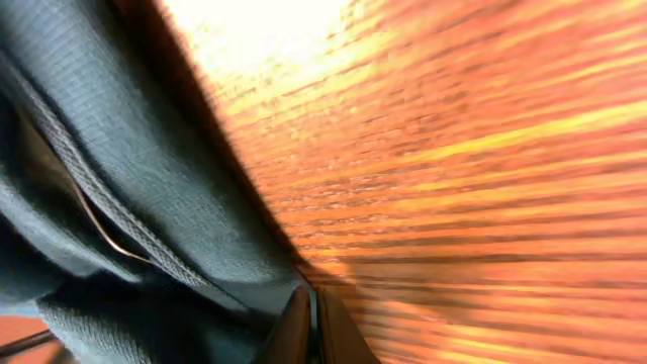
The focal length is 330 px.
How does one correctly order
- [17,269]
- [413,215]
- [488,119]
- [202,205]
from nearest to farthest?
[488,119], [413,215], [202,205], [17,269]

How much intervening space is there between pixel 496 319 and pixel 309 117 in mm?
69

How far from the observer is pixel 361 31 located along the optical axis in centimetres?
5.2

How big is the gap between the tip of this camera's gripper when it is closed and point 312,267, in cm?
1.4

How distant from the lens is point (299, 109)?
6.7cm

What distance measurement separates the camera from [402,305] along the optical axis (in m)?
0.098

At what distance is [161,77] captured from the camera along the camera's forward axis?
0.263 ft

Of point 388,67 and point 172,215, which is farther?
point 172,215

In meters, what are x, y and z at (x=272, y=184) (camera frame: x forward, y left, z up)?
(0.087, 0.013, -0.001)

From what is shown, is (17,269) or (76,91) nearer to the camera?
(76,91)

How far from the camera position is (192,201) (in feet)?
0.305

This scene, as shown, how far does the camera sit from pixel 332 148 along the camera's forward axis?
0.070 meters

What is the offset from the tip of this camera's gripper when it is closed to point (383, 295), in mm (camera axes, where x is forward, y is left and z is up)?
(4, -19, 0)

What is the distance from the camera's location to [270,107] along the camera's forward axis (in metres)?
0.071

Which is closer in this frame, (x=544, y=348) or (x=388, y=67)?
(x=388, y=67)

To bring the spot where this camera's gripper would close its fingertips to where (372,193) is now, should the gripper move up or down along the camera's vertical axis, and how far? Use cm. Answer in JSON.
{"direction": "up", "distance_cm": 3.2}

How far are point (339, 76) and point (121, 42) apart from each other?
0.051 m

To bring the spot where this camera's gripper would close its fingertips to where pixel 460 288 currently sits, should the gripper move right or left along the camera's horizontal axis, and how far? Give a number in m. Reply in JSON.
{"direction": "right", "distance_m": 0.035}

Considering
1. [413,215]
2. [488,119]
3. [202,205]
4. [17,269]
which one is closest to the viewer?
[488,119]

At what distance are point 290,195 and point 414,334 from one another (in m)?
0.062

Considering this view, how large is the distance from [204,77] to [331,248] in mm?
56

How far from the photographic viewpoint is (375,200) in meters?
0.074

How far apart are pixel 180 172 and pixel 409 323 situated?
0.269 feet

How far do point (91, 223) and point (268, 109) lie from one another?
96mm

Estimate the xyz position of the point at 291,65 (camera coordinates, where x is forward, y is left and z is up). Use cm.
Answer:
(6.1, 0.5, 2.2)

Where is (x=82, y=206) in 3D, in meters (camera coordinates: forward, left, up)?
(0.118, 0.086, -0.009)

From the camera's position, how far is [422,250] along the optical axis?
78 mm
